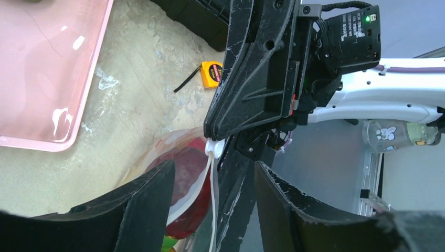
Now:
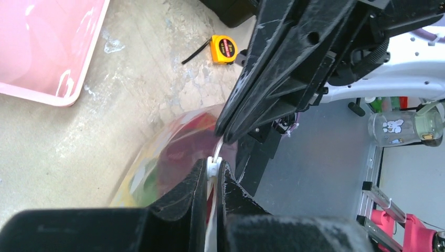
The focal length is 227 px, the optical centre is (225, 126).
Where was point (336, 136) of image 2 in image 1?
[330, 147]
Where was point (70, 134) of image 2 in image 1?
[69, 171]
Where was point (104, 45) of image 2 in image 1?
[99, 83]
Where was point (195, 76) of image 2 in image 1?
[187, 103]
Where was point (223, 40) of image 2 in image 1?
[212, 65]
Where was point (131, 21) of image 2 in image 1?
[124, 56]
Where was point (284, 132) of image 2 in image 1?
[278, 147]
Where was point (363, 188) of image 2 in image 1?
[361, 195]
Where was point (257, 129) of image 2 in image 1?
[250, 149]
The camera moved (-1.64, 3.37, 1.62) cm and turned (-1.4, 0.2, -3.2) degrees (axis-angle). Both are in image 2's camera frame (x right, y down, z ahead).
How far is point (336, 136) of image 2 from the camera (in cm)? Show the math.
Match in image 1: (330, 147)
Lens distortion: small
Corrected for the turn = (330, 147) rotated by (1.4, -0.2, 3.2) degrees = (328, 147)
Disparity in y = 147 - 136 = 11 px
Pixels from centre = 147 - 126 = 21 px
Depth = (focal length * move down - pixels from centre * move ahead) / disparity = (227 * 3.37 - 21 * 1.62) / 11 = (764.99 - 34.02) / 11 = 730.97 / 11 = 66.5 cm
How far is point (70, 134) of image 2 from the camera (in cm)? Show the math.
Match in image 1: (69, 171)
Lens distortion: small
Corrected for the turn = (69, 171) rotated by (1.4, -0.2, 3.2) degrees = (66, 157)
Disparity in y = 157 - 134 = 23 px
Pixels from centre = 157 - 126 = 31 px
Depth = (focal length * move down - pixels from centre * move ahead) / disparity = (227 * 3.37 - 31 * 1.62) / 23 = (764.99 - 50.22) / 23 = 714.77 / 23 = 31.1 cm
